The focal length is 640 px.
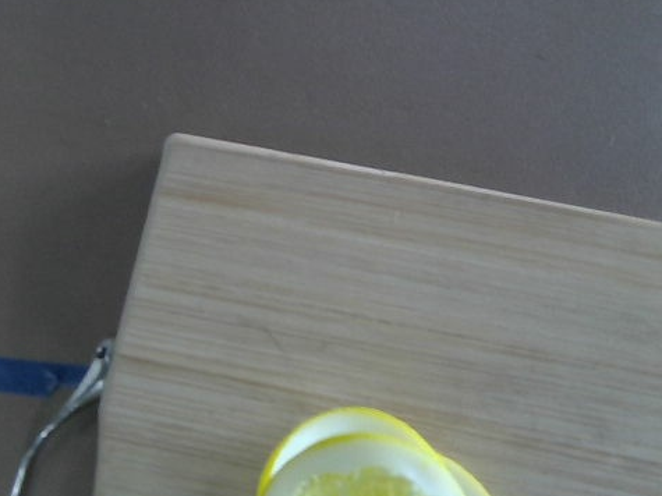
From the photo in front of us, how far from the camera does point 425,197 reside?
187 millimetres

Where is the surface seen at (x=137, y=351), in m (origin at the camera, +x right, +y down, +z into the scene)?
(-0.054, 0.029, 0.179)

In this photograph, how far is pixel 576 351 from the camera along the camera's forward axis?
0.18 m

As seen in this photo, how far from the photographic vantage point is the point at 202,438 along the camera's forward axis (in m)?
0.18

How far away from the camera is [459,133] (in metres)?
0.21

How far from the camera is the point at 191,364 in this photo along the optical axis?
0.585 ft

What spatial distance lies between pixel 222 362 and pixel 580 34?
15.7 centimetres

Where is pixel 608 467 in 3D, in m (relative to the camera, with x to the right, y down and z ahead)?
(0.074, 0.059, 0.177)

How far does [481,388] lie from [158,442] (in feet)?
0.29

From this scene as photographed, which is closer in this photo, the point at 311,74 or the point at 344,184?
the point at 344,184

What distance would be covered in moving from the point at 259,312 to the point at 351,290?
2.7cm

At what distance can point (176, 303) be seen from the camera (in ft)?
0.59

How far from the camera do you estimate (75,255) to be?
20.1 cm

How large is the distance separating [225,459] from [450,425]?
0.203 ft

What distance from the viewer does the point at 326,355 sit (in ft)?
0.59

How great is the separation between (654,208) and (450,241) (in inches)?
2.82

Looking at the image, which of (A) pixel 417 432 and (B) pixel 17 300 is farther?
(B) pixel 17 300

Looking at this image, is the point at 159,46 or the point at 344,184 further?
the point at 159,46

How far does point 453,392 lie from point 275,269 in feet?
0.20

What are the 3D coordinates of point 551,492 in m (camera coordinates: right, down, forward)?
(0.059, 0.065, 0.176)

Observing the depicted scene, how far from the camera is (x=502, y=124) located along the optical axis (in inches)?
8.26
